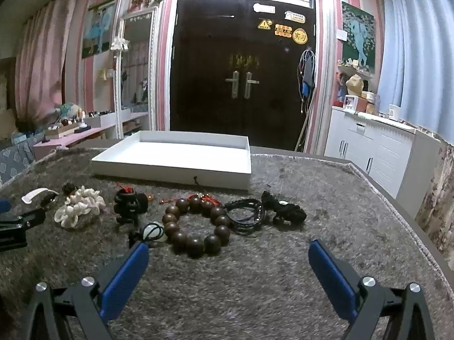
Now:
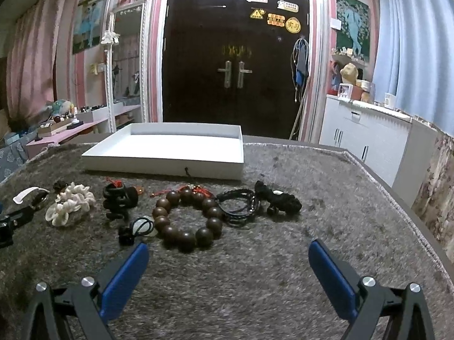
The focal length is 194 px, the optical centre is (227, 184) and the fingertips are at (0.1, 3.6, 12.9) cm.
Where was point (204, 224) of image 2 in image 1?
[213, 231]
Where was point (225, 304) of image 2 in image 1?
[232, 307]
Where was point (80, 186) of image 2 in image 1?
[90, 189]
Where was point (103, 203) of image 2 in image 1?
[114, 207]
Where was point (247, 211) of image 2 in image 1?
[254, 220]
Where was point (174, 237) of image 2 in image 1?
[183, 243]
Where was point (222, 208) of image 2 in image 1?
[229, 216]
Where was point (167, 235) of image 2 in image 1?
[176, 240]
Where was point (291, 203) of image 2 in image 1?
[296, 213]
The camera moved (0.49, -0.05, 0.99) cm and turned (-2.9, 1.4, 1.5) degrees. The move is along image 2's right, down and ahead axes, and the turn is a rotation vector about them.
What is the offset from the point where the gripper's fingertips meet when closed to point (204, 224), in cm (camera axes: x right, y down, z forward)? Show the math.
Match in image 1: (213, 231)
Lens distortion: small
Without the rotation = (213, 231) rotated by (2.9, -1.4, -1.5) degrees = (210, 221)
Disparity in x = 210 - 204 = 6 px, too small to triangulate
Depth ~ 23.2 cm
Right of the camera = (x - centre x) * depth / focal length = (204 - 227) * 23.2 / 194 = -2.8 cm
Down from the camera = (y - centre y) * depth / focal length = (224 - 184) * 23.2 / 194 = 4.8 cm
From the fingertips = (right, down, depth) - fingertips = (-2.8, 4.8, 23.2) - (0.1, 3.6, 12.9) = (-2.9, 1.2, 10.3) cm
Between the fingers? no
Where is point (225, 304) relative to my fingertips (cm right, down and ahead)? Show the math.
Match in image 1: (232, 307)
Lens distortion: too large to triangulate
Depth ~ 14.2 cm
Right of the camera ~ -0.2 cm
Down from the camera ~ 10.2 cm
From the fingertips = (right, down, depth) - fingertips = (-0.2, 10.2, 14.2) - (0.1, 3.6, 12.9) = (-0.3, 6.6, 1.3) cm
Between the fingers? no
